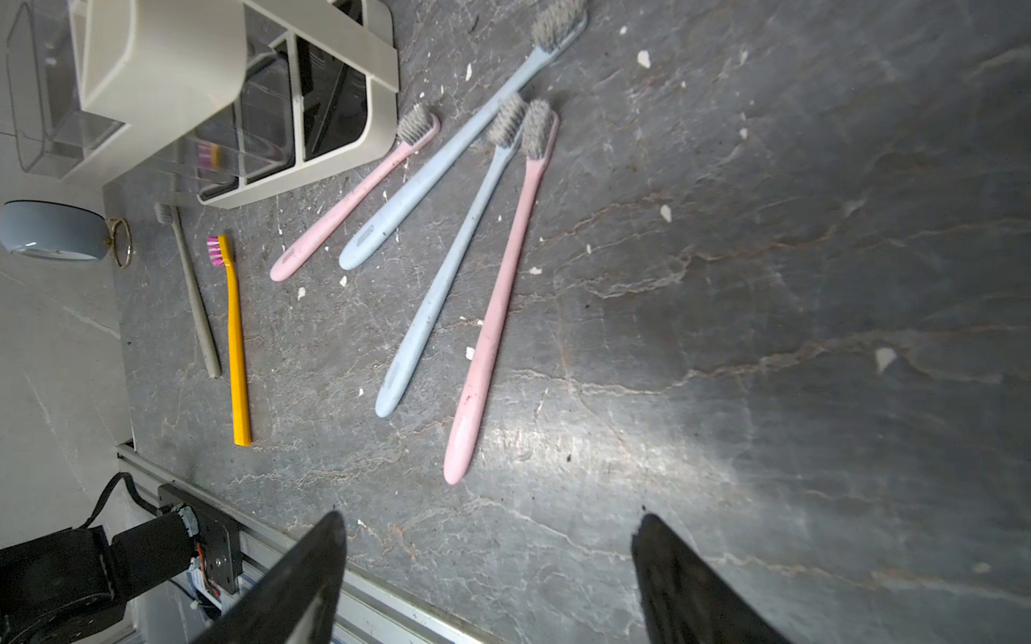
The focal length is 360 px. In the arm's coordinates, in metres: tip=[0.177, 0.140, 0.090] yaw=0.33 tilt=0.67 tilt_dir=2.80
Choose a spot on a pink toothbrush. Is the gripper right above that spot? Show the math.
Pink toothbrush: at (420, 124)
Spot straight below the gripper: (594, 431)
Offset right in the image ≈ -0.088 m
Offset up in the image ≈ 0.140 m
Image right, in the arm's axes = (cos(yaw), sin(yaw)) = (cos(0.33), sin(0.33)) = (0.946, 0.324)
Image up, in the arm's axes = (-sin(yaw), cos(yaw)) = (-0.324, 0.946)
Move = offset right × image right + offset up × image up = -0.088 × (0.946, 0.324) + 0.140 × (-0.324, 0.946) = (-0.129, 0.104) m
New position = tip + move = (0.177, 0.140) + (-0.129, 0.104) = (0.048, 0.244) m
Distance to move = √((-0.129)² + 0.104²) = 0.166 m
Lined up (within 0.02 m)? 0.166 ≥ 0.02, so no
